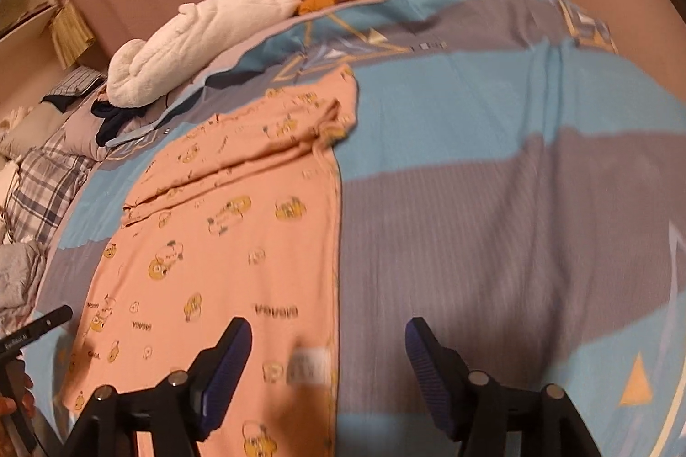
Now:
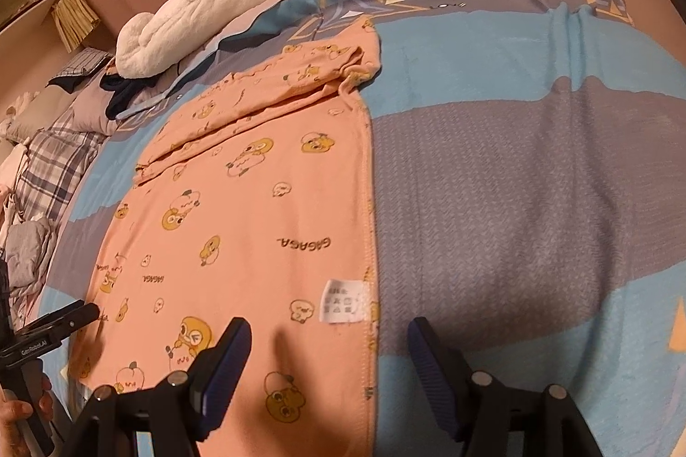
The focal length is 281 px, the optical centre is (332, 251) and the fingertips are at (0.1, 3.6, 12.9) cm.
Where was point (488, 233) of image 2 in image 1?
[440, 309]
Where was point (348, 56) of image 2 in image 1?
[324, 112]
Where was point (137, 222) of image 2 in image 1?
[125, 266]
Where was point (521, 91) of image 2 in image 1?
[492, 149]
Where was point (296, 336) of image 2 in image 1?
[268, 393]
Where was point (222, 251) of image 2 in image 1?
[204, 310]
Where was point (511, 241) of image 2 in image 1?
[460, 319]
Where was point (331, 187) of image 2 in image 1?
[300, 257]
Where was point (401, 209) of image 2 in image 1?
[363, 282]
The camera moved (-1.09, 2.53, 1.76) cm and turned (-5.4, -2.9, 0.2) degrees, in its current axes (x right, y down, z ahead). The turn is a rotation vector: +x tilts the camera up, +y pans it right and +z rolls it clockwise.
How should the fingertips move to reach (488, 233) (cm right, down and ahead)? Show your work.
Match in image 1: (440, 309)
Lens distortion: too large to triangulate
Estimated depth ~ 11.9 cm
Right of the camera ~ 7.4 cm
Down from the camera ~ -0.8 cm
From the fingertips = (right, down, depth) - fingertips = (7.4, -0.8, 11.9) - (0.1, 3.6, 12.9) = (7.3, -4.4, -1.0) cm
Between the fingers? no
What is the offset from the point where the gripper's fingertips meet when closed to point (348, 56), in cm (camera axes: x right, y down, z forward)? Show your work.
Match in image 1: (324, 112)
Lens distortion: too large to triangulate
Estimated depth ~ 22.3 cm
Right of the camera ~ 1.6 cm
Down from the camera ~ -18.7 cm
From the fingertips = (right, down, depth) - fingertips = (1.6, -18.7, 22.3) - (0.1, 3.6, 12.9) = (1.5, -22.3, 9.4) cm
Between the fingers? no
